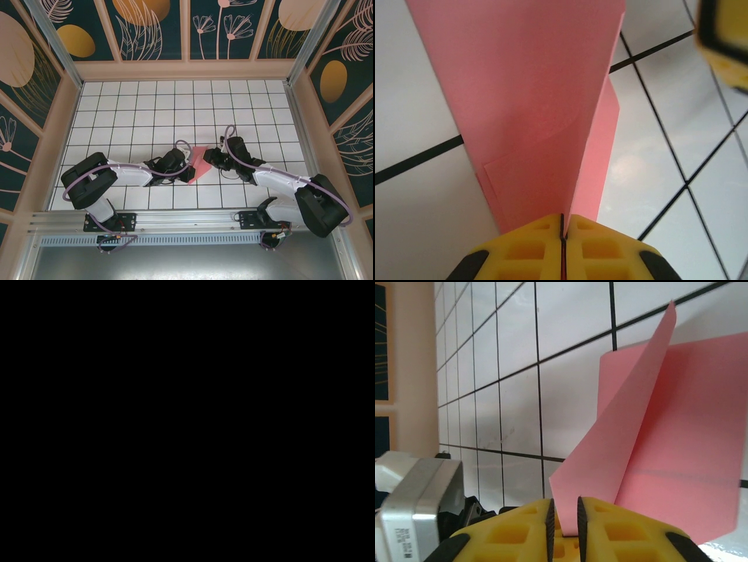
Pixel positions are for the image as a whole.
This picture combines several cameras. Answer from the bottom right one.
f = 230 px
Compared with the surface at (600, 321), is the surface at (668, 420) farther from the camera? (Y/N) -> N
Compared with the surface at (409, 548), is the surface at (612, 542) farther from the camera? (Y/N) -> N
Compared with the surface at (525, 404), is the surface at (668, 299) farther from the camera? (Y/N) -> N
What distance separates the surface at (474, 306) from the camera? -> roughly 39.3 cm
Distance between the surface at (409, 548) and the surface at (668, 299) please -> roughly 19.4 cm
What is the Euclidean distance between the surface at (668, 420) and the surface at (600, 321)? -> roughly 9.2 cm
